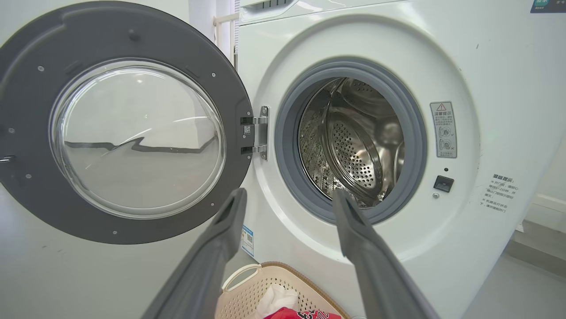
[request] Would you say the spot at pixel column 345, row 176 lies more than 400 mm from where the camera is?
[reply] yes
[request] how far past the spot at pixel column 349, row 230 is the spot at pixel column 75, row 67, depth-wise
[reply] 272 mm
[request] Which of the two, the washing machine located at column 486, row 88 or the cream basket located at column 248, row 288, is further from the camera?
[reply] the cream basket
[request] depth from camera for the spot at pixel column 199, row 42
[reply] 451 mm
